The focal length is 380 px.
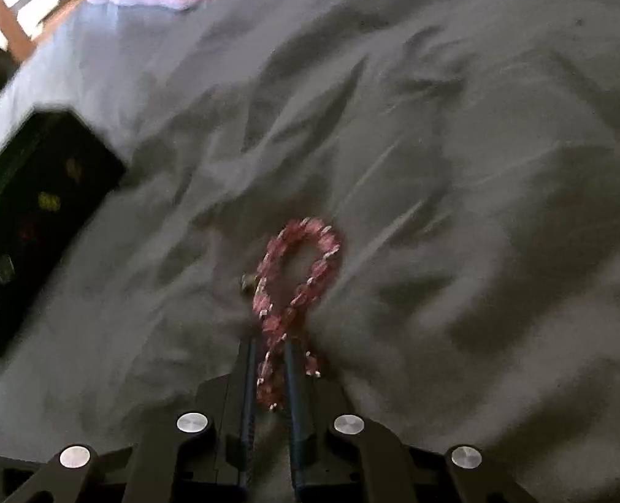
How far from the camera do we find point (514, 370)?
89 millimetres

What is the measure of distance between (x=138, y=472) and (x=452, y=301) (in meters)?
0.091

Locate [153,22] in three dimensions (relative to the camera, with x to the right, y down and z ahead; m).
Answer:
(-0.179, -0.277, 0.365)

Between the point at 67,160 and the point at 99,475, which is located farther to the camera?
the point at 67,160

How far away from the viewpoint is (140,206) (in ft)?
0.657

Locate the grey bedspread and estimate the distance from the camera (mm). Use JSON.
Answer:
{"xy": [486, 170], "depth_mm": 112}

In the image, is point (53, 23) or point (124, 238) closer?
point (124, 238)

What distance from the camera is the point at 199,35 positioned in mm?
289

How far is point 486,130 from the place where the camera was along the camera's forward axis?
117 millimetres

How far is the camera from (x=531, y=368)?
0.087 m

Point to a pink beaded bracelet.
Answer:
(303,281)

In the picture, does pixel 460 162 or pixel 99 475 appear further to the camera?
pixel 460 162

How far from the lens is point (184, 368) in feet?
0.441

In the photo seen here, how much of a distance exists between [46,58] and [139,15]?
0.143 metres

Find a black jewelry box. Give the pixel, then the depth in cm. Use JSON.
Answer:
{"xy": [26, 226], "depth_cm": 19.1}

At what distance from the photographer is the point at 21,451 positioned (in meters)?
0.134

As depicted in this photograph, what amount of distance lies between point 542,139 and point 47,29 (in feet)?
2.799

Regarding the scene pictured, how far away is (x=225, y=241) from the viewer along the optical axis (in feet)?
0.497

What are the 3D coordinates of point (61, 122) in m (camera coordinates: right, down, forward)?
(-0.152, -0.082, 0.189)

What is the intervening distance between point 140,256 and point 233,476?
0.444 feet
